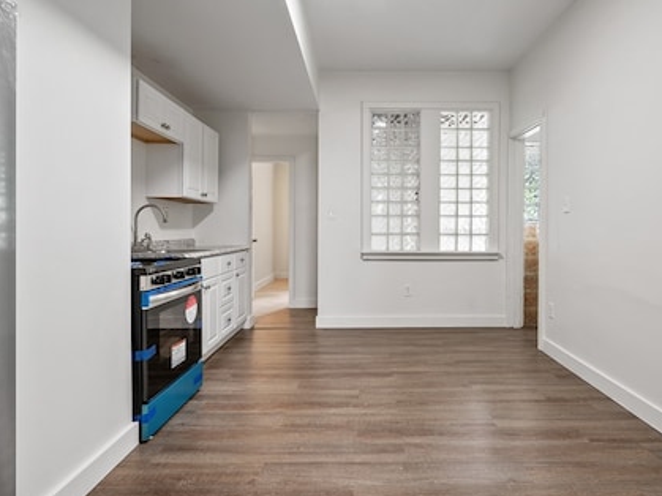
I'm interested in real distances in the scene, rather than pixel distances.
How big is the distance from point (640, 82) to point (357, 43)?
7.35ft

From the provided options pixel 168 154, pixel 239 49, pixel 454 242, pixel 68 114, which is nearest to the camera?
pixel 68 114

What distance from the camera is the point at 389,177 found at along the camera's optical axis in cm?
446

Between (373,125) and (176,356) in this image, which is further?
(373,125)

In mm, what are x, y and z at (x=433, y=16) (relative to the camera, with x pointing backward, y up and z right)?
(-3131, 1722, 774)

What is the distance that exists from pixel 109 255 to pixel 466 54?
11.1 feet

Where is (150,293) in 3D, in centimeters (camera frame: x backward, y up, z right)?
(-219, -21, -85)

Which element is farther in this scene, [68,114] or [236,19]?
[236,19]

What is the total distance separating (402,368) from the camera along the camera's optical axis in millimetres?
3128

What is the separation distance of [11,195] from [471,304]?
4006 millimetres

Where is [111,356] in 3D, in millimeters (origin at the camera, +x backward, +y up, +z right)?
(-1957, -453, -913)

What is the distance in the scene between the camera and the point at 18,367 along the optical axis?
143 centimetres

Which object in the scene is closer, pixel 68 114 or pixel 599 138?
pixel 68 114

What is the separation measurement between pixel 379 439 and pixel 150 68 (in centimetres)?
312

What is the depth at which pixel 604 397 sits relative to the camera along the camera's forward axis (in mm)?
2504

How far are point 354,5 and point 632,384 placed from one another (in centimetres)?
298

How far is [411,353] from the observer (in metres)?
3.51

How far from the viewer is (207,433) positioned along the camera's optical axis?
222 cm

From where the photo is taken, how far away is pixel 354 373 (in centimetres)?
305

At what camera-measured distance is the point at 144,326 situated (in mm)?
2146

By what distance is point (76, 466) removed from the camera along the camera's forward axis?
1731 millimetres

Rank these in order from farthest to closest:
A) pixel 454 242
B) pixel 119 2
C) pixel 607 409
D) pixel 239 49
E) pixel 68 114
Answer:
pixel 454 242
pixel 239 49
pixel 607 409
pixel 119 2
pixel 68 114

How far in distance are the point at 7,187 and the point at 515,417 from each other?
7.73ft
